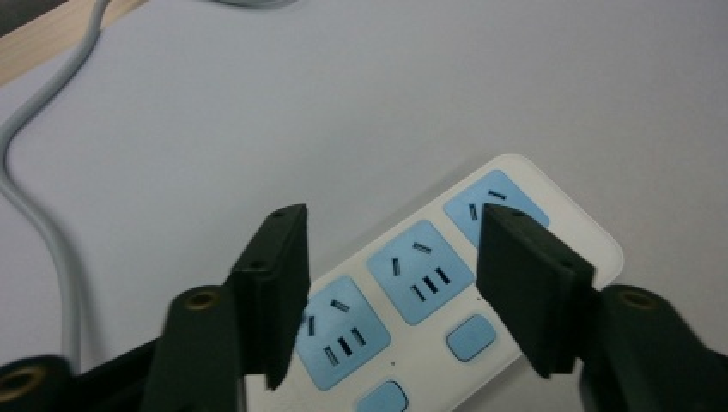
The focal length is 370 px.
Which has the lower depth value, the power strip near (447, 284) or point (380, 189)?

Checking the power strip near (447, 284) against point (380, 189), the one with less depth is the power strip near (447, 284).

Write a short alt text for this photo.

A robot gripper's two black fingers are positioned over a power strip on a plain pale surface.

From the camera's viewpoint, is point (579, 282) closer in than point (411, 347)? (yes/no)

Yes

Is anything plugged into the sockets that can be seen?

No, there are no plugs in the visible sockets.

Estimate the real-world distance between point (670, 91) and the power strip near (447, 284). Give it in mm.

A string stretched from point (670, 91) to the power strip near (447, 284) would measure 192 millimeters.

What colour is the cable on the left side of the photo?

The cable is grey.

